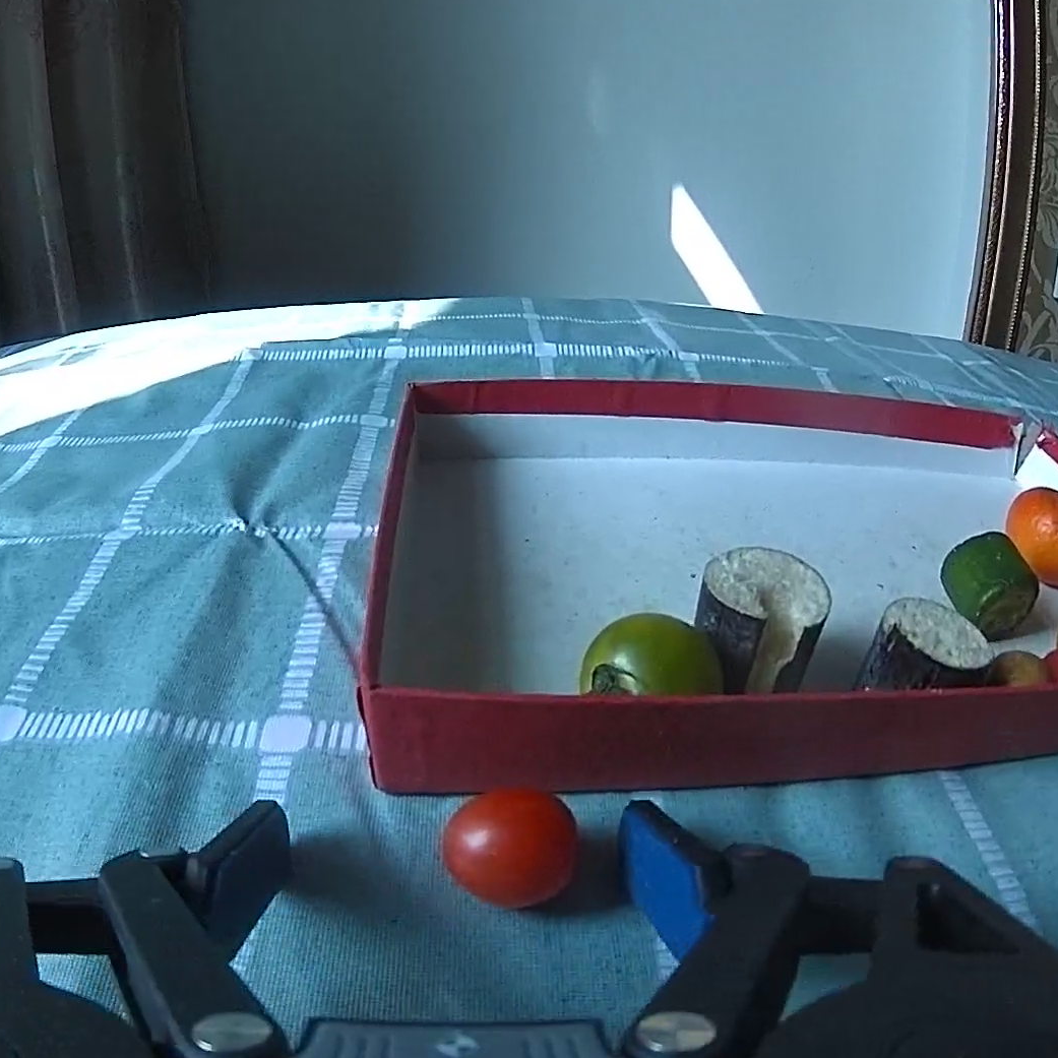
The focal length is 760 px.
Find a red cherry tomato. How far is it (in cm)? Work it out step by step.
Position in the image: (507, 843)
Edge pixels: (441, 849), (575, 849)
Size in the image = 575 - 441 = 134 px
Actual size ≈ 2.6 cm
Distance = focal length · actual size / size in the image = 760 · 2.6 / 134 = 14.7 cm
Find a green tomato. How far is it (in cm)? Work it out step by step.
Position in the image: (648, 650)
Edge pixels: (585, 654), (716, 654)
Size in the image = 716 - 585 = 131 px
Actual size ≈ 3.1 cm
Distance = focal length · actual size / size in the image = 760 · 3.1 / 131 = 18.0 cm
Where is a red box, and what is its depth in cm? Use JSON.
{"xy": [547, 508], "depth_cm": 27.2}
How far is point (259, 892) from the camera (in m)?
0.13
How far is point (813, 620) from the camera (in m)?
0.17
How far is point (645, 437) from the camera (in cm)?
30.2
